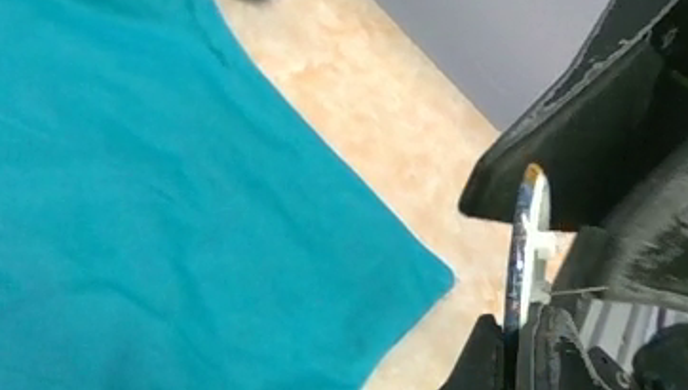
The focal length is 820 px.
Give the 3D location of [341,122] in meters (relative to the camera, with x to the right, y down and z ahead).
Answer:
(0.001, -0.053, 0.626)

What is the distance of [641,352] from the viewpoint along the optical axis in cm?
48.8

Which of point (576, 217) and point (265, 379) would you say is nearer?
point (576, 217)

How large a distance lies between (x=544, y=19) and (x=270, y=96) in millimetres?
281

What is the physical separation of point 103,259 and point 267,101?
0.596 feet

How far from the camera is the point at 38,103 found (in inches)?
19.03

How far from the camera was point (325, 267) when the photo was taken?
53.0cm

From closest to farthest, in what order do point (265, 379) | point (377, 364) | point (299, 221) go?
point (265, 379), point (377, 364), point (299, 221)

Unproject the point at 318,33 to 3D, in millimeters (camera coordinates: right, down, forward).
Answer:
(-17, -128, 676)

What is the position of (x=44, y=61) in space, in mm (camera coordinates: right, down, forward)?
(-160, -73, 501)

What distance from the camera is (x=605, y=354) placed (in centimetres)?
61.2

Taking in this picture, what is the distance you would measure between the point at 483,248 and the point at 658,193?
19.35 inches

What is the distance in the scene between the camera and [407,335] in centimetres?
53.7

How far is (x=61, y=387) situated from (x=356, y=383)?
0.522 ft

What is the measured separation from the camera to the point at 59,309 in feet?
1.380

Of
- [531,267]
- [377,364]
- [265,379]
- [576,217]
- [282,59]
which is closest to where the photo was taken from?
[531,267]

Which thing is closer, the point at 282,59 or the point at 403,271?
the point at 403,271

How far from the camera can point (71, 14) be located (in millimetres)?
531

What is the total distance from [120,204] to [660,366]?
0.324 m

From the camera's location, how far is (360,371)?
19.40 inches

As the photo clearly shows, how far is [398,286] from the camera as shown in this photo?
552mm

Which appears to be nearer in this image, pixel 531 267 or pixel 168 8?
pixel 531 267
